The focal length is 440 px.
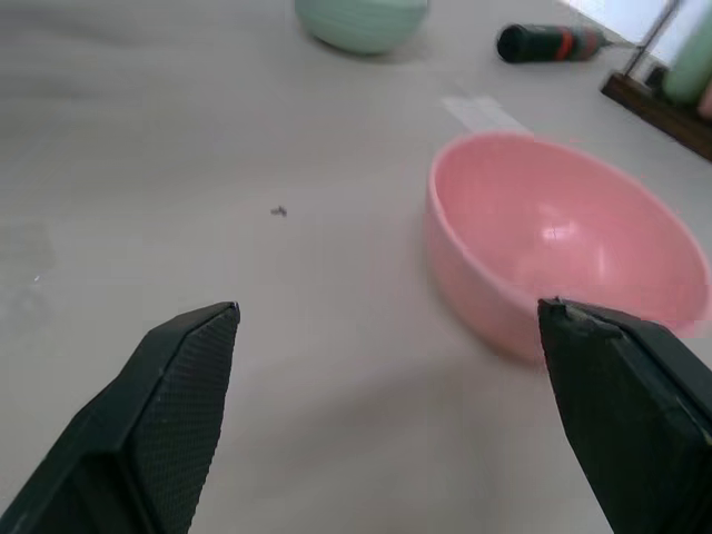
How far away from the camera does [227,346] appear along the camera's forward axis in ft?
0.311

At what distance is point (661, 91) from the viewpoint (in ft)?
1.483

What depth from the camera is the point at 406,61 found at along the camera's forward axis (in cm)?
40.3

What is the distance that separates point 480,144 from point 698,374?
18.5 centimetres

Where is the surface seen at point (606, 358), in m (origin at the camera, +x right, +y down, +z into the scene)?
(0.043, 0.015, 0.073)

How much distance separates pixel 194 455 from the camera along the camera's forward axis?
0.245 feet

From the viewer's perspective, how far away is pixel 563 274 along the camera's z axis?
0.249 metres

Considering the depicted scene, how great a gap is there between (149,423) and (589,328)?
75mm

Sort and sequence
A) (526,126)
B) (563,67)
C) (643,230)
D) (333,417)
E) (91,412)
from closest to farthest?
(91,412)
(333,417)
(643,230)
(526,126)
(563,67)

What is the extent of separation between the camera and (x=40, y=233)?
193 mm

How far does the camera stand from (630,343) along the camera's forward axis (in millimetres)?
71

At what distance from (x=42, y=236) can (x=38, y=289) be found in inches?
1.16

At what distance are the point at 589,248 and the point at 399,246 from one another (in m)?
0.114

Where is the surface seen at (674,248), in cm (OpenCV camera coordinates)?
(16.5, -0.9, 22.1)

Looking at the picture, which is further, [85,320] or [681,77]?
[681,77]

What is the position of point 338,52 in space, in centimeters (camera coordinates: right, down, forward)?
(-1.0, -18.5, 37.8)

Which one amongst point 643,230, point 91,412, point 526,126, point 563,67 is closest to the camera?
point 91,412

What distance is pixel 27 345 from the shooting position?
0.527 ft

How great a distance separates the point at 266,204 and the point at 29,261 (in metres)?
0.110

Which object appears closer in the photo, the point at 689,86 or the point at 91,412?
the point at 91,412

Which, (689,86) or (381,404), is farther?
(689,86)

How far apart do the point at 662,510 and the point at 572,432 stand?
0.078ft

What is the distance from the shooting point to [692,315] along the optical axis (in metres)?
0.185
